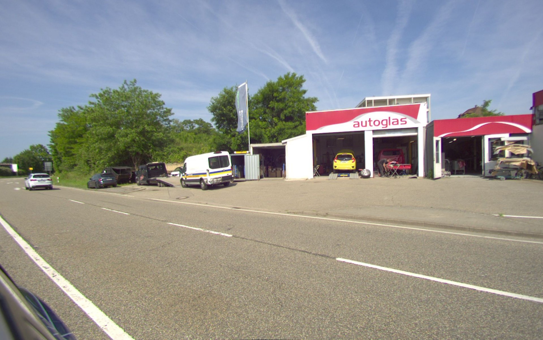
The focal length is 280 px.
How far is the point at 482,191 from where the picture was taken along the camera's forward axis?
40.5ft

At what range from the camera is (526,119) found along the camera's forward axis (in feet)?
51.7

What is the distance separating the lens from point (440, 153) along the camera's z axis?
55.5ft

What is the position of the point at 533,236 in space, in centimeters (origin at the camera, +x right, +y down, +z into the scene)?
(593, 145, 629)

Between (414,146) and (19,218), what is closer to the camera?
(19,218)

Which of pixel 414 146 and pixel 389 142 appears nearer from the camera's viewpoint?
pixel 414 146

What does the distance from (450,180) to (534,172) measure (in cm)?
377

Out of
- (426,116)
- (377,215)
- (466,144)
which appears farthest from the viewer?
(466,144)

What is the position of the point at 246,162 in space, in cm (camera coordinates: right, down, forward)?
(-203, -58, 2724)

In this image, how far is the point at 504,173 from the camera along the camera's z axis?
52.5ft

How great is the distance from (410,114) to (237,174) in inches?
530

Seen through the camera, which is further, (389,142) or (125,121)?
(125,121)

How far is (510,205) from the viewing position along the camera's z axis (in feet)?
31.7

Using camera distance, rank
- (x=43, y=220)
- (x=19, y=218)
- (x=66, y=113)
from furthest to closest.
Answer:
(x=66, y=113) → (x=19, y=218) → (x=43, y=220)

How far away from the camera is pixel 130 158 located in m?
36.2

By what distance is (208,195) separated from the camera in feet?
56.9

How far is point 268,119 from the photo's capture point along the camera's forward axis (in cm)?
3304

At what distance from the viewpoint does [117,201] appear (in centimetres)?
1674

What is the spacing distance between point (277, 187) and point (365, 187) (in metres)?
5.56

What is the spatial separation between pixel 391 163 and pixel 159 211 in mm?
17423

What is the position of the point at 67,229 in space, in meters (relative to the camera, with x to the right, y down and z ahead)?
(-5.65, 1.65, 7.96)

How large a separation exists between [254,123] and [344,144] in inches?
386

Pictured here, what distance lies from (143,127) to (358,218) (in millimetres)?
32123
